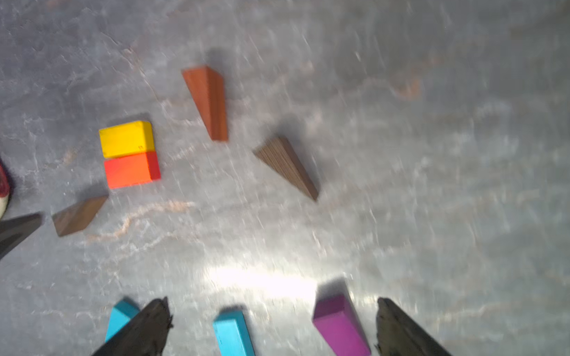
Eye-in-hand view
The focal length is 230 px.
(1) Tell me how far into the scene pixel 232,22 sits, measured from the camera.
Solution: 216 mm
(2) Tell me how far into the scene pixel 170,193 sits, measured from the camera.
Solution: 245 mm
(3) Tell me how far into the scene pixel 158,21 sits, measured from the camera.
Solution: 231 mm
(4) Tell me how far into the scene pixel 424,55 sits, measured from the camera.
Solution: 190 mm
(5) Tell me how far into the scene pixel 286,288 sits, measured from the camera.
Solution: 228 mm
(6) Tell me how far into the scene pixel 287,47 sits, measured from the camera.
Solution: 209 mm
